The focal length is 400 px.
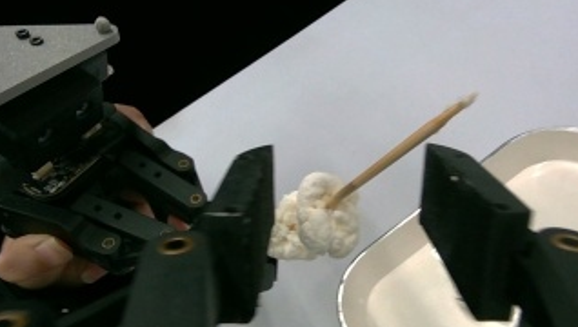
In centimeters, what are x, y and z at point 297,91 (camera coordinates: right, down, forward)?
(0.9, -7.3, 40.1)

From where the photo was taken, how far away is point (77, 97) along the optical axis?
0.146 metres

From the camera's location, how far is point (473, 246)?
0.243 feet

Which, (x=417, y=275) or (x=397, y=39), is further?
(x=397, y=39)

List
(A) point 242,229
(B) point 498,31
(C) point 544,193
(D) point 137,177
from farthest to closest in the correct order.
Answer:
(B) point 498,31
(C) point 544,193
(D) point 137,177
(A) point 242,229

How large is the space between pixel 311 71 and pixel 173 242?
36.3 centimetres

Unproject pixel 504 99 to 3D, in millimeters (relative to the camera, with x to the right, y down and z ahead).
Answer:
(146, -44, 256)

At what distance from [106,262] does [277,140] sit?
0.211 metres

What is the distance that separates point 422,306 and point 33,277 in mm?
172

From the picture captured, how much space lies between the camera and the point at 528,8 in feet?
1.024

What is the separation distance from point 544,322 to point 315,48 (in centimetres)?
42.5

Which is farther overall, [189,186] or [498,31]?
[498,31]

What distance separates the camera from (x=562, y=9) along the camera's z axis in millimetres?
289

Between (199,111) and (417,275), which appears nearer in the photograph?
(417,275)

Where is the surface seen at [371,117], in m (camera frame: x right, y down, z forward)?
(0.067, -0.037, 0.313)

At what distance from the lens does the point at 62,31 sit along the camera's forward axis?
14.6 centimetres

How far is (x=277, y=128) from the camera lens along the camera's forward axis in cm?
36.8

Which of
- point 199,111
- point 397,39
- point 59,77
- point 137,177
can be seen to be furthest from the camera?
point 199,111

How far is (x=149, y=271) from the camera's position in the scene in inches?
2.58

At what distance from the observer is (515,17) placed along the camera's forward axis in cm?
31.1

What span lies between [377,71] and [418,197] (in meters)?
0.158

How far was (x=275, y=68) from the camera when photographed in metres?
0.466

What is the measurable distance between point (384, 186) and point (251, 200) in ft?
0.614
